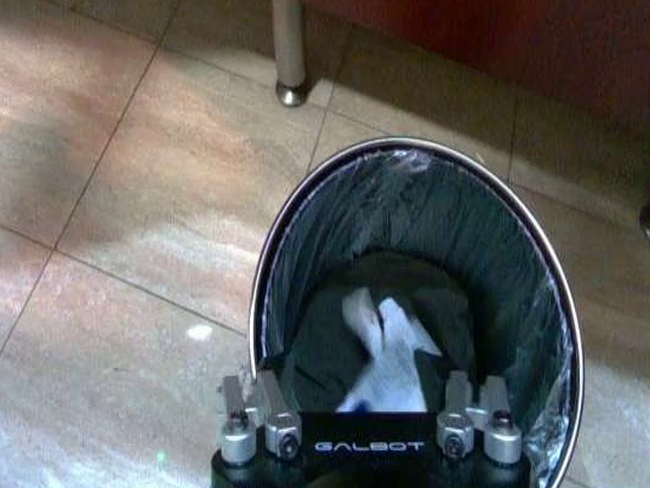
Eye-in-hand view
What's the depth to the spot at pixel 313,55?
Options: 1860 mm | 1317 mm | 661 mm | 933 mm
661 mm
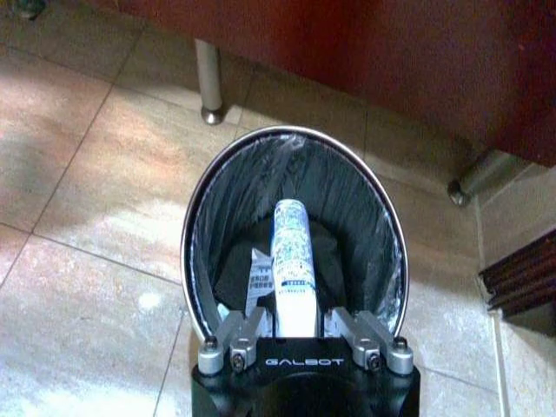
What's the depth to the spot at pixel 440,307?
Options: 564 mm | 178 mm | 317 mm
564 mm
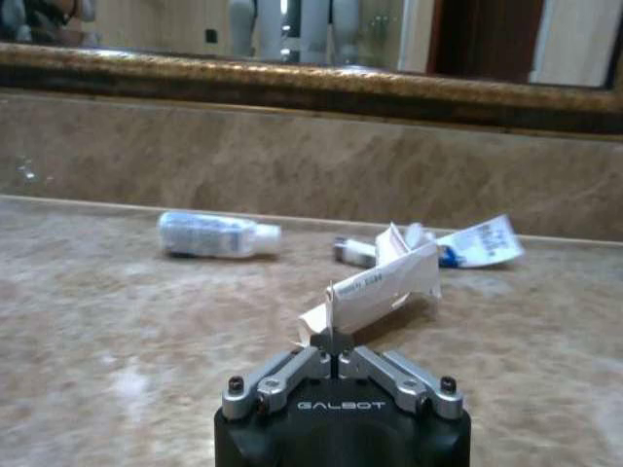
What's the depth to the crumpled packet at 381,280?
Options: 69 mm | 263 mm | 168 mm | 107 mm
263 mm
